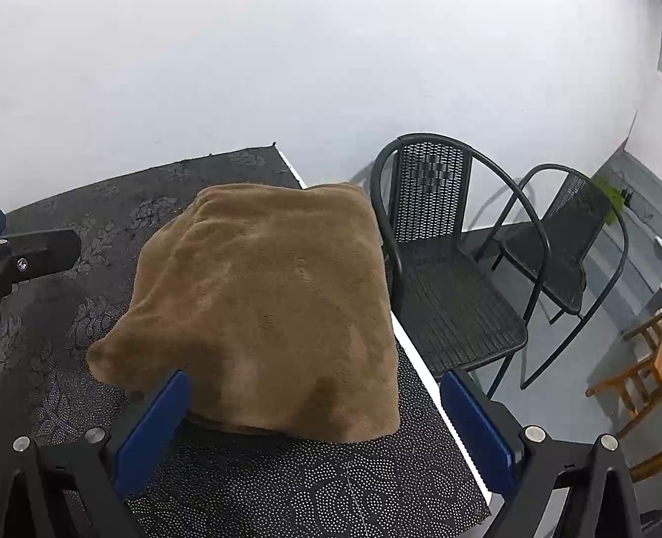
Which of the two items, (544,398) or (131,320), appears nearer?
(131,320)

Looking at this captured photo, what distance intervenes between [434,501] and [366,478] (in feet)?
0.22

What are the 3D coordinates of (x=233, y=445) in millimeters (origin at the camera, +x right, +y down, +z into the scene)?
(-83, 154, 222)

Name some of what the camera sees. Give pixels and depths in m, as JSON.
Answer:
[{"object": "folded brown plush garment", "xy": [269, 309], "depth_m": 0.236}]

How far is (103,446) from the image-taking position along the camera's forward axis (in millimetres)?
56

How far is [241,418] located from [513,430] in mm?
187

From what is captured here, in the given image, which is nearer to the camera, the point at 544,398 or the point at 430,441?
the point at 430,441

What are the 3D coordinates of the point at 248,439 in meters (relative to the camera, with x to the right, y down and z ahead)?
(-0.070, 0.149, 0.229)

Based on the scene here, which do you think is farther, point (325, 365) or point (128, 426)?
point (325, 365)

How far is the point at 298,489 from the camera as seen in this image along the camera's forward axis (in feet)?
0.66

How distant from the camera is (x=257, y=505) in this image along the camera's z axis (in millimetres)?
185

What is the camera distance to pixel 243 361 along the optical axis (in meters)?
0.21

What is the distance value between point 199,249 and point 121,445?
0.23 m

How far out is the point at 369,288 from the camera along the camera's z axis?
26.3cm

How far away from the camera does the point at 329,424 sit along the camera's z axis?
204mm

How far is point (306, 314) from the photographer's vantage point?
240 millimetres

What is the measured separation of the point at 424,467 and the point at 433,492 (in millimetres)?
26

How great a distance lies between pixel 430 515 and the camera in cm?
18.4
